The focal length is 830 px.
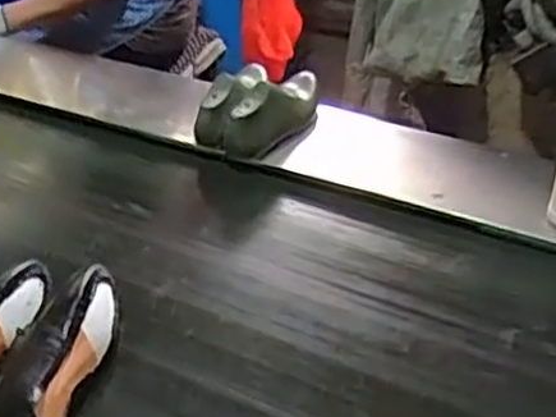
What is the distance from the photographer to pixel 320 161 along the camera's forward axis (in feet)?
4.535

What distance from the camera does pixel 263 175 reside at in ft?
4.448

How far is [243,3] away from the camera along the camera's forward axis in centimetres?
254.9

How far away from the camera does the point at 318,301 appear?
3.668ft

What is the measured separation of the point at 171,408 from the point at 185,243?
0.333 meters

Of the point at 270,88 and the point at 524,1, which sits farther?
the point at 524,1

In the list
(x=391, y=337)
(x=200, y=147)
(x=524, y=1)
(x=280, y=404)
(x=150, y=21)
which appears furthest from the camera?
(x=150, y=21)

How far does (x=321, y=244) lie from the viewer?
1213 millimetres

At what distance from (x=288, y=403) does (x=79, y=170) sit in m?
0.629

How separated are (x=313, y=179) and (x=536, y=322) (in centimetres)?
41.6

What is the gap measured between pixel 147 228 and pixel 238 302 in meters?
0.234

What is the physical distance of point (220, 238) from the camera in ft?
4.055

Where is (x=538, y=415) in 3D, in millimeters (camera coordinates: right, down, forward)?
(291, 232, 945)

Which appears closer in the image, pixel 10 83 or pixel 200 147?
pixel 200 147

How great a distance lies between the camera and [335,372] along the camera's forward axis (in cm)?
101.2

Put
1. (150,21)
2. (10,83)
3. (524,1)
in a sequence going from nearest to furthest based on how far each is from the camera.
1. (524,1)
2. (150,21)
3. (10,83)

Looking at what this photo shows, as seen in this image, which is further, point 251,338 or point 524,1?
point 524,1

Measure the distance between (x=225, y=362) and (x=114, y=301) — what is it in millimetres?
165

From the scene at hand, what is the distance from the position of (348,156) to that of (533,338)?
46.6cm

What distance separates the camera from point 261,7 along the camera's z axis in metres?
2.586

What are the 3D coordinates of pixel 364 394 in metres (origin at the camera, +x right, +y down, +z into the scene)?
(0.101, 0.219, 0.980)

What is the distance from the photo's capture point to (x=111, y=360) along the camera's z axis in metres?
1.013

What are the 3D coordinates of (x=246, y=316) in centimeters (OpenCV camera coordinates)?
(-4.3, 14.2, 108.7)
